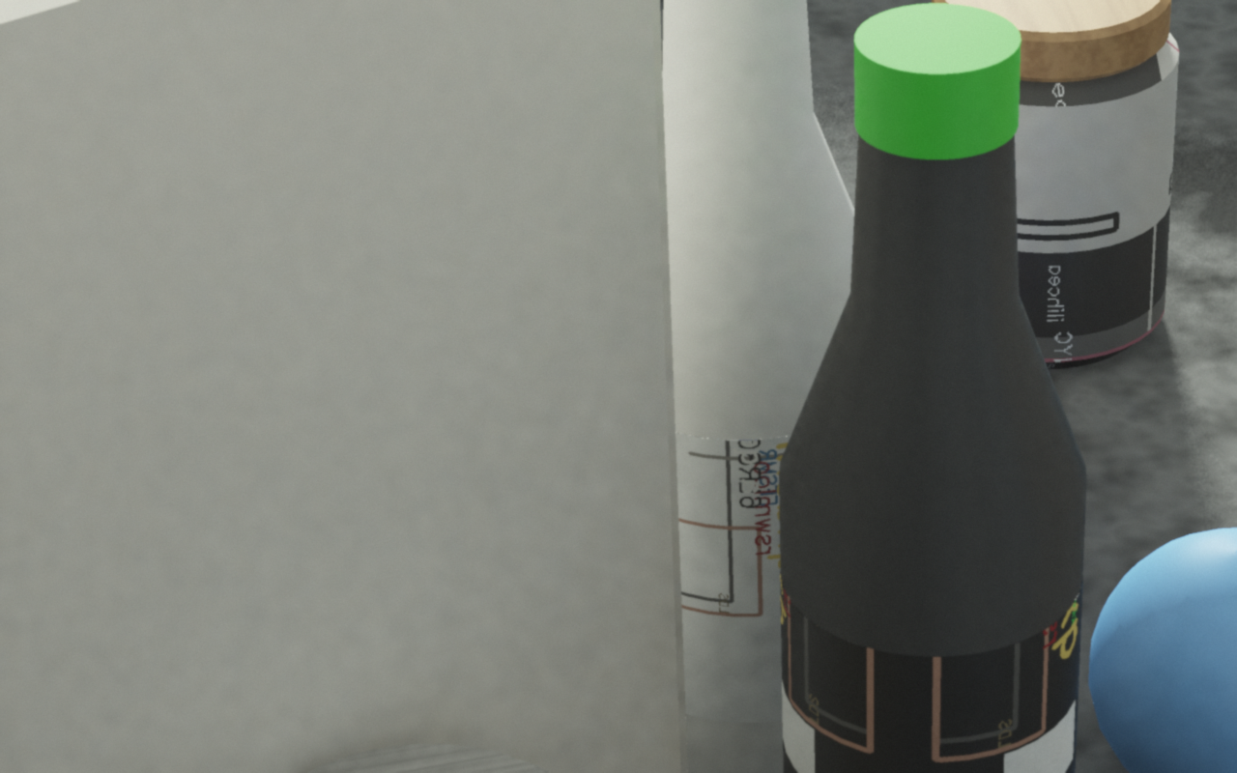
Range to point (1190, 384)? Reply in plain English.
The range from the camera to point (1190, 384) is 36.2 inches.

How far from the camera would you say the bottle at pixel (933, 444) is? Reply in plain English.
From where the picture was taken, the bottle at pixel (933, 444) is about 23.7 inches away.

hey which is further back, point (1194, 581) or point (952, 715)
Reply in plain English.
In this photo, of point (1194, 581) and point (952, 715), the more distant one is point (1194, 581).

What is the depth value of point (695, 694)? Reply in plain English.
The picture puts point (695, 694) at a depth of 28.6 inches.

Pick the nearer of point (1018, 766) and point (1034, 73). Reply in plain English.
Between point (1018, 766) and point (1034, 73), the one closer to the camera is point (1018, 766).

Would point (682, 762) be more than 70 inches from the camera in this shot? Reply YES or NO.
NO

